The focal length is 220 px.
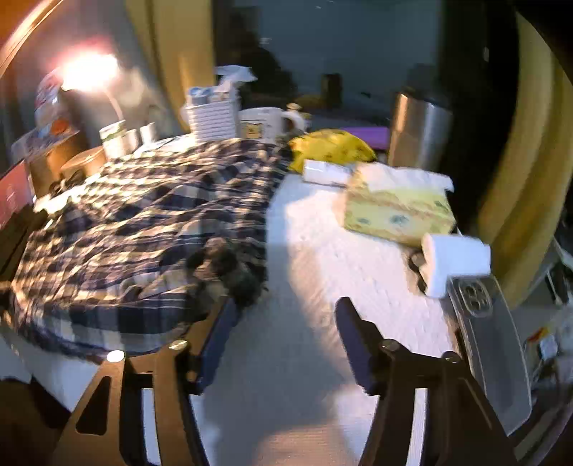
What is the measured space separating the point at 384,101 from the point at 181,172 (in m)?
0.581

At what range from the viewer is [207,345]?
0.230 feet

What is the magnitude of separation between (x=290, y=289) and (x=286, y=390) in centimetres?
8.5

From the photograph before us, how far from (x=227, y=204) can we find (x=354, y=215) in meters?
0.140

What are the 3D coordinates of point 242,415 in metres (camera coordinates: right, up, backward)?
(-0.028, -0.114, -0.112)

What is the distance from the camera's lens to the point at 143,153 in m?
0.427

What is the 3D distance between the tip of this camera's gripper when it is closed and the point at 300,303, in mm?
49

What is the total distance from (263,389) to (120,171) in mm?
518

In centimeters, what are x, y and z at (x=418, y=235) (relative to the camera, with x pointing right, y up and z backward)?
(13.8, 0.8, -19.6)

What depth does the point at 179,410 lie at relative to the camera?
0.134ft

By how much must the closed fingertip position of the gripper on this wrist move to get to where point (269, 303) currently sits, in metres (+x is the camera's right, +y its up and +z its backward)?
(-0.013, -0.012, -0.047)

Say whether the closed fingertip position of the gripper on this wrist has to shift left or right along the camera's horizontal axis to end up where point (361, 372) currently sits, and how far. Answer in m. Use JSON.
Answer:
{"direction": "right", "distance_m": 0.029}

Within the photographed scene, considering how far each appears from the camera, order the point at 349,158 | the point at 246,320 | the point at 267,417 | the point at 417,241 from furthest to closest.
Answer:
the point at 349,158 → the point at 417,241 → the point at 246,320 → the point at 267,417

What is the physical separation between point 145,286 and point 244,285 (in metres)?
0.089

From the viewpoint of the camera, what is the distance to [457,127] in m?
0.186

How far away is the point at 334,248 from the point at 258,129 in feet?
1.027

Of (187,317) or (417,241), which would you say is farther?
(417,241)

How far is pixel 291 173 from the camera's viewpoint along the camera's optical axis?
0.329 m

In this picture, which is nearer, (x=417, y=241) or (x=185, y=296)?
(x=185, y=296)

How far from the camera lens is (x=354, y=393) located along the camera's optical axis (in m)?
0.120

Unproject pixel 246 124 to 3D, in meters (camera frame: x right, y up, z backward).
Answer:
(-0.078, 0.243, -0.396)

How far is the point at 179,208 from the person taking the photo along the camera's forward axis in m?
0.259

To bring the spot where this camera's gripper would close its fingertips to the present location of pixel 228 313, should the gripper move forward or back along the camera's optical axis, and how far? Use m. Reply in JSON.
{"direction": "back", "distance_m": 0.028}

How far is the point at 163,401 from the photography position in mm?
43

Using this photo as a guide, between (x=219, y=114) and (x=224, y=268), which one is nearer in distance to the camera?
(x=224, y=268)

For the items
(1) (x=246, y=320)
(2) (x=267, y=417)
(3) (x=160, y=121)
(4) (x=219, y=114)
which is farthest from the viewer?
(3) (x=160, y=121)

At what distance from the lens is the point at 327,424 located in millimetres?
106
